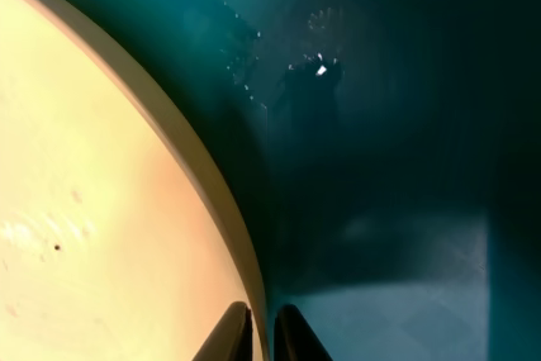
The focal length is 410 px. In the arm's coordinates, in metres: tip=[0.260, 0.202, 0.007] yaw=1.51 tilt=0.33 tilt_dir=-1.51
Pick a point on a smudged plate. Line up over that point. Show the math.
Smudged plate: at (57, 262)
Going straight down, the gripper lands at: (280, 281)
Offset right in the picture ≈ -0.070 m
Offset up in the picture ≈ -0.007 m (measured parallel to the ground, though from here the point appears above the landing spot)
Picture right, in the arm's axes = (cos(yaw), sin(yaw)) = (cos(1.51), sin(1.51)) = (0.061, 0.998)
Picture up, in the arm's axes = (-sin(yaw), cos(yaw)) = (-0.998, 0.061)
Move = offset right · picture right + offset up · picture up = -0.070 · (0.061, 0.998) + (-0.007) · (-0.998, 0.061) = (0.003, -0.070) m
Target = tip + move = (0.260, 0.202) + (0.003, -0.070) = (0.263, 0.132) m
Distance to move = √(0.003² + (-0.070)²) = 0.070 m
Lined up to begin with (within 0.02 m)? 0.070 ≥ 0.02, so no
